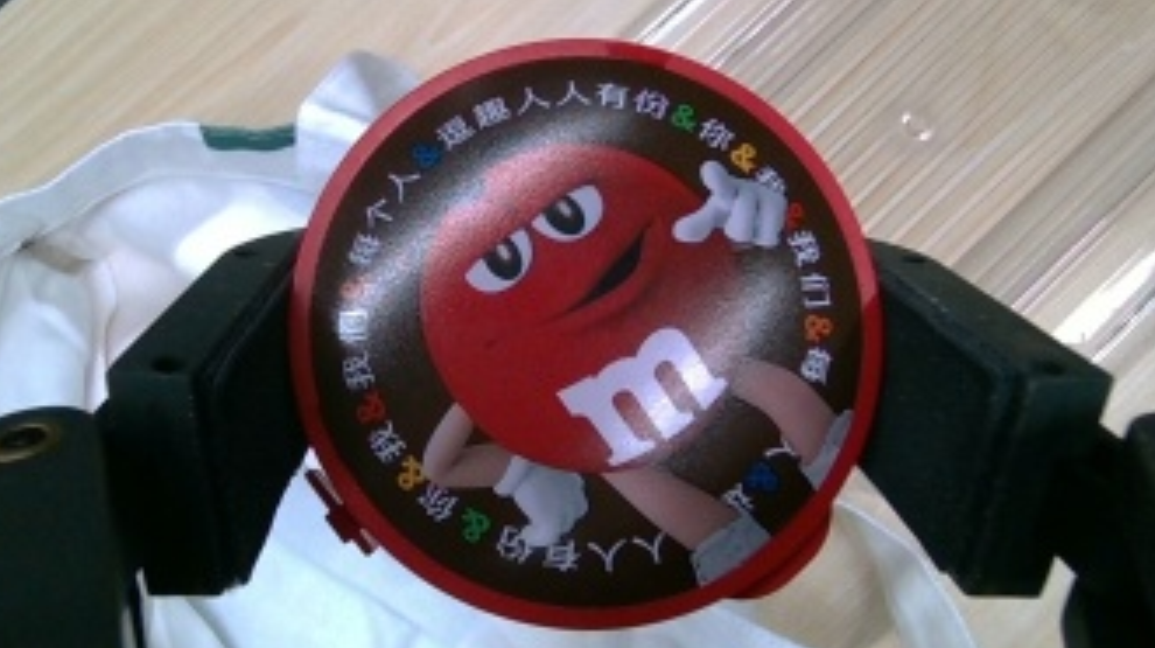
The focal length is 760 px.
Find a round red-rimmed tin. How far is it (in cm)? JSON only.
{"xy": [586, 359], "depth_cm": 8.6}
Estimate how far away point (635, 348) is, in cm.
8.6
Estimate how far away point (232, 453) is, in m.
0.07
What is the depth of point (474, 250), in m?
0.09
